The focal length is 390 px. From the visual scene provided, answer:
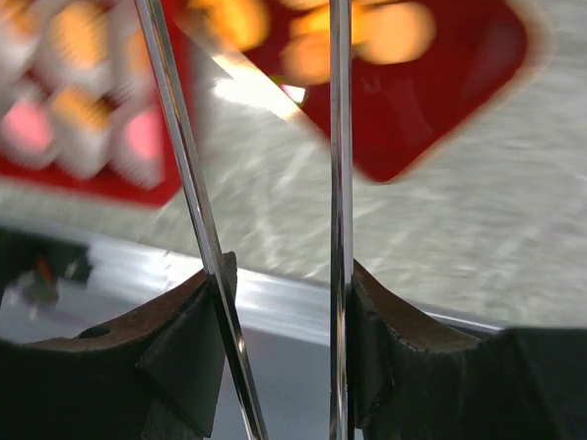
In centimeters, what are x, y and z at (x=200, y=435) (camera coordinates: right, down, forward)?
(-2.4, 5.5, 9.8)

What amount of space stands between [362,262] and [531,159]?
183 millimetres

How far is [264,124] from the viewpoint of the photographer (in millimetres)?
351

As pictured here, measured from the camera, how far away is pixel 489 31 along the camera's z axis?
0.275 meters

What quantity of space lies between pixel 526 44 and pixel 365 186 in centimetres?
16.6

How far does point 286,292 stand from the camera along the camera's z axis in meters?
0.454

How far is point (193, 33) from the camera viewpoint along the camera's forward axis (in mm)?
317

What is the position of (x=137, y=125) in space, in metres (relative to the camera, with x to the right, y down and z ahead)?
(-0.148, -0.089, 0.366)

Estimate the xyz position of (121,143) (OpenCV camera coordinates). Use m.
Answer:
(-0.168, -0.075, 0.378)

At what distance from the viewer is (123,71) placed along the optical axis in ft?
1.111

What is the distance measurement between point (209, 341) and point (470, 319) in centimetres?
39.2

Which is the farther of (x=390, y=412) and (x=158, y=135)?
(x=158, y=135)

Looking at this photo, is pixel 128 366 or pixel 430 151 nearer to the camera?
pixel 128 366

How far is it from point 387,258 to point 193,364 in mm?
333

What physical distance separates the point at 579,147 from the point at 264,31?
27.1 centimetres

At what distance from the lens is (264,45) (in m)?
0.307

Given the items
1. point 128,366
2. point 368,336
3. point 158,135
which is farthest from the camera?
point 158,135

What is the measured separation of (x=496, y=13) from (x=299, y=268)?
11.53 inches

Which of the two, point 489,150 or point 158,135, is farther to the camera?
point 158,135

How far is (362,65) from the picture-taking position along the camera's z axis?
0.302m

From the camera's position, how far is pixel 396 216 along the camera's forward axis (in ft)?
1.227

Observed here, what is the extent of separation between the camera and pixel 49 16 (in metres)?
0.323

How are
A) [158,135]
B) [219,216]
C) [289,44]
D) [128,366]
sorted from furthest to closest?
[219,216]
[158,135]
[289,44]
[128,366]
